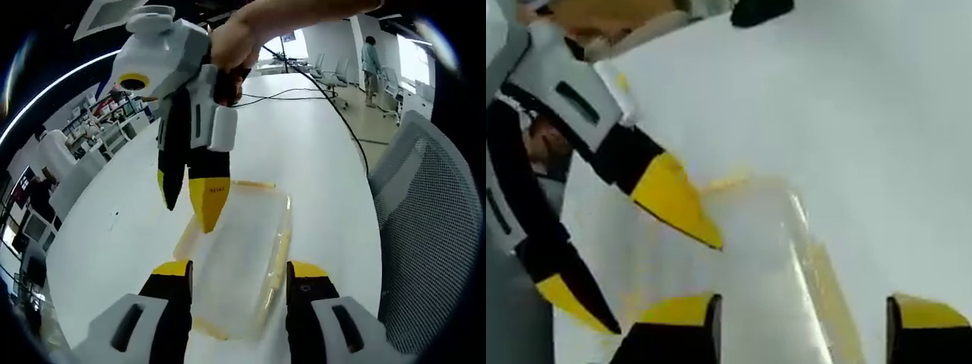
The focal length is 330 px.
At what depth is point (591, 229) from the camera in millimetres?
320

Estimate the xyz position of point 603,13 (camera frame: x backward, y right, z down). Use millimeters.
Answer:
(-1621, -764, -924)

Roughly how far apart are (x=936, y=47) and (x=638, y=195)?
0.36 meters

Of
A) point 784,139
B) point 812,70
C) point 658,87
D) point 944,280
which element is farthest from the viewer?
point 658,87

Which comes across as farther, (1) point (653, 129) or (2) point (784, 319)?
(1) point (653, 129)

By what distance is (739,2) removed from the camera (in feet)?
1.48

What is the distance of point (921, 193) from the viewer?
0.737 feet

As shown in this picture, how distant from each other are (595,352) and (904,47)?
0.45 meters

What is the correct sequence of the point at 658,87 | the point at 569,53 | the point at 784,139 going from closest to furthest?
the point at 569,53, the point at 784,139, the point at 658,87

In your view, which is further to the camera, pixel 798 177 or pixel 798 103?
pixel 798 103

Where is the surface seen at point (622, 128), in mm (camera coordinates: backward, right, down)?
(-130, -45, -21)

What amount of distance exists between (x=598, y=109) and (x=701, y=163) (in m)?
0.19

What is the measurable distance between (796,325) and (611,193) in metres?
0.23

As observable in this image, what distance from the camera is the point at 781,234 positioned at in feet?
0.82

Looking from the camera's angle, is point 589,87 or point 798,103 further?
point 798,103

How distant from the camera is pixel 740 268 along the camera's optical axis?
0.24 m

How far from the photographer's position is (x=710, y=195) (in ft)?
0.96

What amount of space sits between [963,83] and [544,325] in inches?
20.85

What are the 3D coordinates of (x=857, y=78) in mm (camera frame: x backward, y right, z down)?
(-316, 133, -109)

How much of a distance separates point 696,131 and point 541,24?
23.7 cm

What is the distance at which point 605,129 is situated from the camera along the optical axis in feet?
0.42

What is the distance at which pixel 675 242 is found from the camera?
278 mm

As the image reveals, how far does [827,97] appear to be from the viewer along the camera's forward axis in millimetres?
314
